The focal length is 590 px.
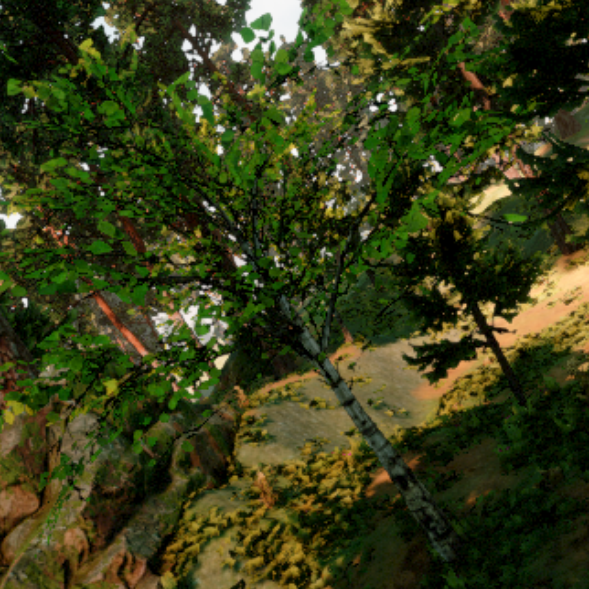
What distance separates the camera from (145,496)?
11.9 metres

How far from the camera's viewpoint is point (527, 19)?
582 centimetres

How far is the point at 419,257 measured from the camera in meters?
12.5

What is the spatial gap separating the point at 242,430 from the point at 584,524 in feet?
36.6

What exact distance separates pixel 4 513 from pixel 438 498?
853 cm

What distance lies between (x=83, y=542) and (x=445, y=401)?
427 inches

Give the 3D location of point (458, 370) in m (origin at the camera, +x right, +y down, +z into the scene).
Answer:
(5.76, 2.70, 19.65)

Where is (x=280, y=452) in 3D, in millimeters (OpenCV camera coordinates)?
(-274, 4034, 14487)

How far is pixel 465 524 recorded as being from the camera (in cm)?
736

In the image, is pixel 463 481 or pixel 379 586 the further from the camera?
pixel 463 481

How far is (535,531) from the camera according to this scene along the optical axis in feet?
19.4

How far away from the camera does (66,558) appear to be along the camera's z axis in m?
10.5

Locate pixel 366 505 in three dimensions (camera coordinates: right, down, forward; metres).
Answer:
(1.37, 3.92, 10.35)

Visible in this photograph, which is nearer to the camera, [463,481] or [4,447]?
[463,481]

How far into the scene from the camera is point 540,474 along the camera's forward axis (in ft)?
24.6

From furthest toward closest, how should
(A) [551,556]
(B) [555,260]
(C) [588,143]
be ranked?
(C) [588,143]
(B) [555,260]
(A) [551,556]

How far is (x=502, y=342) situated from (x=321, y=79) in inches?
2510

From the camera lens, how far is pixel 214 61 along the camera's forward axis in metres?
79.9

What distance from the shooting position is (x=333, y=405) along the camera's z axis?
17543 millimetres

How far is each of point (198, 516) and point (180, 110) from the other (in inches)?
344

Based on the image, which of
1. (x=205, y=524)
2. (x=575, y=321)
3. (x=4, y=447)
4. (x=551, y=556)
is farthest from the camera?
(x=575, y=321)

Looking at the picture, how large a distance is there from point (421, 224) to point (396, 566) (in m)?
6.24

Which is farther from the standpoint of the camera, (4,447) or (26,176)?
(26,176)
